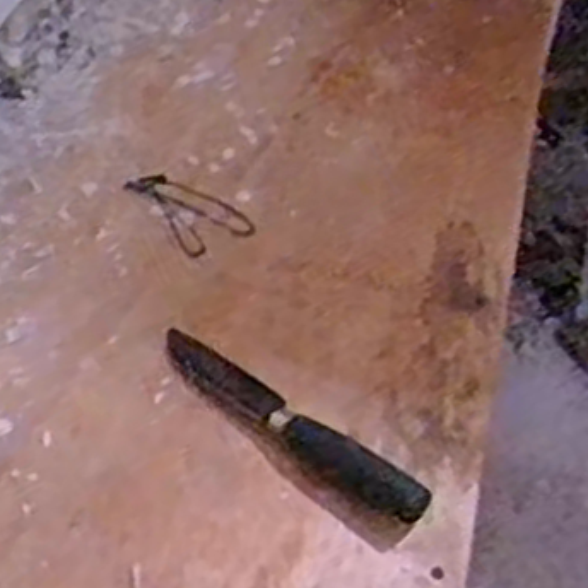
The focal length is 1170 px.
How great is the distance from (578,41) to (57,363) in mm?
1203

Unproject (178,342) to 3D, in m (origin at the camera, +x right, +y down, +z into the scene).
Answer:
(-0.077, 0.033, 0.785)

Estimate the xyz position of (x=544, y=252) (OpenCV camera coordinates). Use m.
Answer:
(0.400, -0.068, 1.892)

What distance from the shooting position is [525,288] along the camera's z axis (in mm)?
1900

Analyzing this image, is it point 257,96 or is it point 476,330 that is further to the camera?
point 257,96

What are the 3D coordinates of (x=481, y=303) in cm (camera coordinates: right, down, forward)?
(13.4, 0.6, 85.0)

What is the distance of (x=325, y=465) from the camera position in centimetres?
71.8

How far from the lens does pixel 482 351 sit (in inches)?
32.07

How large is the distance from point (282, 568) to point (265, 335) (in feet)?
0.584

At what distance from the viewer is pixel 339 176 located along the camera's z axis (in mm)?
913

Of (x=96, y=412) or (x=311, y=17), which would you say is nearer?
(x=96, y=412)

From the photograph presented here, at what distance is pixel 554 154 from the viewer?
185.9 cm

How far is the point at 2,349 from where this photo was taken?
770 millimetres

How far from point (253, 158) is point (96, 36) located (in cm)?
20.6

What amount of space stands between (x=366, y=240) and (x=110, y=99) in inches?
9.97

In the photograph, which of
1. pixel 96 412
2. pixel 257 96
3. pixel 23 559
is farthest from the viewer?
pixel 257 96

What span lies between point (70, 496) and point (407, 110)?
0.453m

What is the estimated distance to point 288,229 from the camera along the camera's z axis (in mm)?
868

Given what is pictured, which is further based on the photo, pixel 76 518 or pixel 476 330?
pixel 476 330

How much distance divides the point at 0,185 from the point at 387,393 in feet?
1.104

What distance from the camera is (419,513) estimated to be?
70.0 centimetres

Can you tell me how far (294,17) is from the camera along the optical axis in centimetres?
107.5

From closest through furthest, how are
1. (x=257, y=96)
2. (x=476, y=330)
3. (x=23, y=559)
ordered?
(x=23, y=559) → (x=476, y=330) → (x=257, y=96)
